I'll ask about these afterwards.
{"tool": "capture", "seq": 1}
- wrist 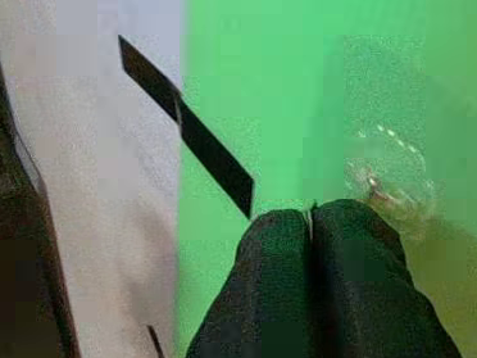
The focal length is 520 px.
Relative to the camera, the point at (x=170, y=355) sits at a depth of 32.5 centimeters.
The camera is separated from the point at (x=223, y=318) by 6.9 centimeters.
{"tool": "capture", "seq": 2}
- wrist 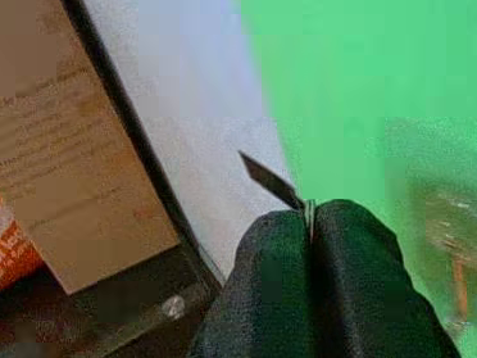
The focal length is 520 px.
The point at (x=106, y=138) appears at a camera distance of 60.8 centimeters.
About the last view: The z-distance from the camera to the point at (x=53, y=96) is 57.5 centimeters.
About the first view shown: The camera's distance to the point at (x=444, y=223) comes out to 10.4 centimeters.
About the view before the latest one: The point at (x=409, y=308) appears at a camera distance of 6.5 centimeters.
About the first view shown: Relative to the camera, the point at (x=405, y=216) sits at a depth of 11.2 centimeters.
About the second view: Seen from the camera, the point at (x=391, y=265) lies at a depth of 7.2 centimeters.
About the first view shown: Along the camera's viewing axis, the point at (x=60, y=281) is 71.5 centimeters out.
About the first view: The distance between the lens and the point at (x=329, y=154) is 12.8 centimeters.
